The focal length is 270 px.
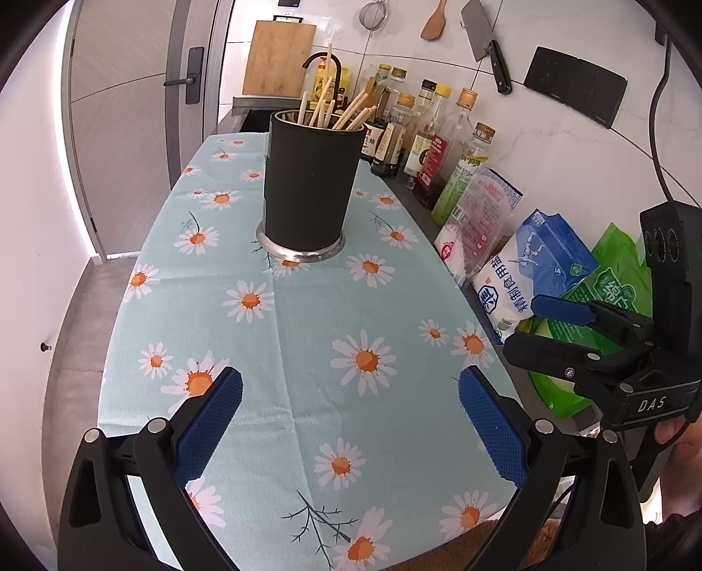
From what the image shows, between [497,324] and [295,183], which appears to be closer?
[295,183]

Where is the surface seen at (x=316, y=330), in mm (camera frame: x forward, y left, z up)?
(264, 36, -36)

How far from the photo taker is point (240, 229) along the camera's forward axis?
1.120 ft

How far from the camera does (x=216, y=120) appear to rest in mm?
929

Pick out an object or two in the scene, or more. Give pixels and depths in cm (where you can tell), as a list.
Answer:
- steel base ring (310, 256)
- daisy-print pale-blue cloth (307, 352): 24.7 cm

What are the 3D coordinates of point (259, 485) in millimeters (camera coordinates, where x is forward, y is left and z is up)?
(157, 69, -143)

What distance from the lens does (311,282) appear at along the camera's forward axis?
0.307 meters

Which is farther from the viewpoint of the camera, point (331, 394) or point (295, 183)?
point (295, 183)

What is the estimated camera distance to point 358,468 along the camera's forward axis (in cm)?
18.4

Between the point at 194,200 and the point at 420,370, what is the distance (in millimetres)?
410

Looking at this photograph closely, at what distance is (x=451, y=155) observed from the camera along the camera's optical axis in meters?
0.438

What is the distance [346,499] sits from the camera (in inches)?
6.44

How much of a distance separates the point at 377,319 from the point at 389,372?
0.210 ft

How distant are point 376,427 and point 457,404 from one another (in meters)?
0.090

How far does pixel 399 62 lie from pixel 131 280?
0.894 meters

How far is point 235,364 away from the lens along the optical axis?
220mm

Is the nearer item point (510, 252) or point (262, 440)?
point (262, 440)

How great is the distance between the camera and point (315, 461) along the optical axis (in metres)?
0.181
